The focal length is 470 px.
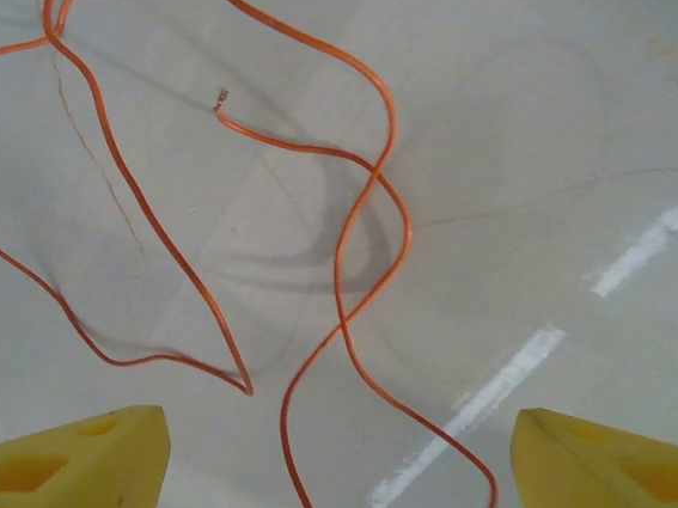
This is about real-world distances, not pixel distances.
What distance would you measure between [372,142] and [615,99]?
65mm

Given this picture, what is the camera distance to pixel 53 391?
19.4cm

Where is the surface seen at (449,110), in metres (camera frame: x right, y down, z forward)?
(0.031, -0.040, 0.133)

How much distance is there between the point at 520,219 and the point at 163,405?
14.8cm

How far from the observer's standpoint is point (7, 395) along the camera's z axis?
0.20 metres

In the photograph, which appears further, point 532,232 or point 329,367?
point 329,367

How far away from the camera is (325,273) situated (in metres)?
0.15

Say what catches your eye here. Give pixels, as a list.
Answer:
- loose orange cable (348, 263)

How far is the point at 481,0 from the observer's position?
0.12 m

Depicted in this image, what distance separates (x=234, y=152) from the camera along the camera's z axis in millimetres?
150

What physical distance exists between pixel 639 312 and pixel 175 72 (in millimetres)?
157

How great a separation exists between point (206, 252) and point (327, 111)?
0.207ft

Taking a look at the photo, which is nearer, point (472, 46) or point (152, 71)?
point (472, 46)

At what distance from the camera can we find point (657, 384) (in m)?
0.14

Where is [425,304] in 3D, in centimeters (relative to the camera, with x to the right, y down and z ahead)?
(2.7, 1.6, 14.8)

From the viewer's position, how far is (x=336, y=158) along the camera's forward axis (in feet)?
0.47

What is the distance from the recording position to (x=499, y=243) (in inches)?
5.45
